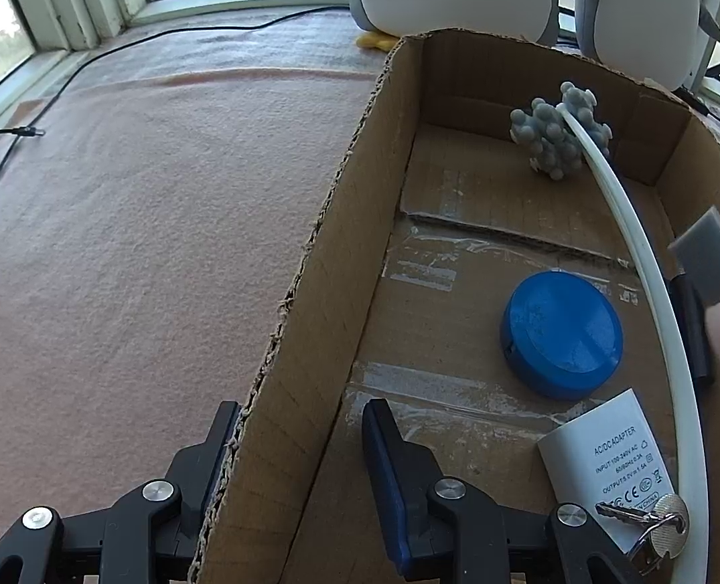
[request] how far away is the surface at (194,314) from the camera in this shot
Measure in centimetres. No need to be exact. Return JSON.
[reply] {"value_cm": 16}
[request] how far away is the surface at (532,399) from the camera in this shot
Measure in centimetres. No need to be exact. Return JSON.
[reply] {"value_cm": 14}
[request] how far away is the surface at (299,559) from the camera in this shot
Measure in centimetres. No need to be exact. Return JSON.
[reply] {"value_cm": 11}
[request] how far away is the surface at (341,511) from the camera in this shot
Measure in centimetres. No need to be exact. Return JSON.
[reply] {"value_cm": 12}
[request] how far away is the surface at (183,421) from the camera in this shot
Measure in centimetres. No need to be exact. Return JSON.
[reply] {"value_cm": 14}
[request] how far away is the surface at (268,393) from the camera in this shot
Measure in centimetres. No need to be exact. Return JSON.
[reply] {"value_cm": 8}
